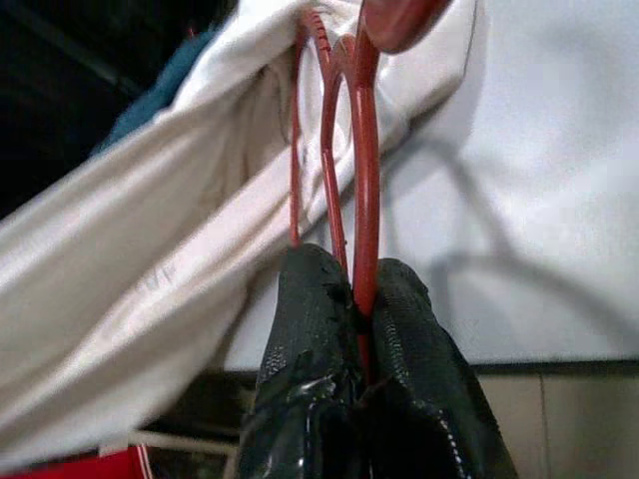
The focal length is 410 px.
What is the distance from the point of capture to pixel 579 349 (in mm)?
104

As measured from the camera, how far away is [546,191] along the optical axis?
0.415ft

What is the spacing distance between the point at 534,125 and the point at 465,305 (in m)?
0.067

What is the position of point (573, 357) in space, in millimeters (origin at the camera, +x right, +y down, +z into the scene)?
(65, 32, 105)

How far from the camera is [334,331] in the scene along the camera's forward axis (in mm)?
65

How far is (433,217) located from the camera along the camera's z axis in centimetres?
15.7

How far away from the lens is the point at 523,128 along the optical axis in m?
0.142

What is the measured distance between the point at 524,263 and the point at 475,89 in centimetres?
8.2

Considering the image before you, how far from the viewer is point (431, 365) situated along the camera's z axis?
0.062 metres

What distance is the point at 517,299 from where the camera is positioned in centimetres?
12.1

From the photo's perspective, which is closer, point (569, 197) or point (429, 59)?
point (569, 197)

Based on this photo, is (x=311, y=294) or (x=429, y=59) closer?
(x=311, y=294)

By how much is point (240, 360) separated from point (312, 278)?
0.146 m

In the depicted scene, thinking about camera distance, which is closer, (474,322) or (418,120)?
(474,322)

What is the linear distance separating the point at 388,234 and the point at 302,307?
0.108 meters

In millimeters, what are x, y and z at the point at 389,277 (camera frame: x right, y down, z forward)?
(14, 9, 82)

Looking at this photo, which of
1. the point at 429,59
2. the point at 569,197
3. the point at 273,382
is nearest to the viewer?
the point at 273,382

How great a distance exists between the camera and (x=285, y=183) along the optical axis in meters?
0.215

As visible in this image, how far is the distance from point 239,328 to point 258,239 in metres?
0.049

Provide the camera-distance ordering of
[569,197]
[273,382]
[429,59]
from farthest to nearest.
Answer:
[429,59], [569,197], [273,382]

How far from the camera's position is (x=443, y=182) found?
0.161 meters

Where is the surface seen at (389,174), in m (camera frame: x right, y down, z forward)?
(0.031, -0.028, 0.185)
